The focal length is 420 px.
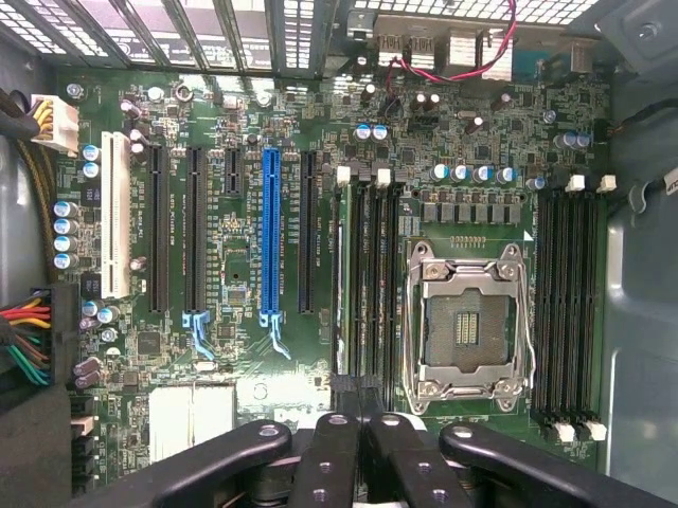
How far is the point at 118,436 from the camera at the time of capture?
232 mm

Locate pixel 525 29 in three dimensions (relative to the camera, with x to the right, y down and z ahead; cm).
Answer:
(9.9, -12.1, 21.7)

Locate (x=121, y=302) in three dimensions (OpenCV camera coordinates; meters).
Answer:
(-0.120, 0.024, 0.230)

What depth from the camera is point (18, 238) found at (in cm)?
20.5

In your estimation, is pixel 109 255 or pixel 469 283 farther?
pixel 469 283

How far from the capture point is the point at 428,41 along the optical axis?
8.85 inches

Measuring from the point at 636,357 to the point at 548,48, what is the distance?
0.186 metres

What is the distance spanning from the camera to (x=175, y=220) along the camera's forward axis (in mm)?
231

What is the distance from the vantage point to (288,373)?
0.241 m

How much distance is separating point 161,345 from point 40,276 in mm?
72

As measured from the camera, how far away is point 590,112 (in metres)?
0.257

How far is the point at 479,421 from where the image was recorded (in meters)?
0.255

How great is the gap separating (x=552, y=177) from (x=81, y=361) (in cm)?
29.4

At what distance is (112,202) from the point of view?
0.703 ft

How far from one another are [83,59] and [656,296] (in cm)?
33.6

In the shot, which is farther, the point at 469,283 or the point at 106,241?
the point at 469,283

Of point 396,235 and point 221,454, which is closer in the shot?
point 221,454

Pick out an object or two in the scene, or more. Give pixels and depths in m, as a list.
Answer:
- ram (341, 275): 0.232 m
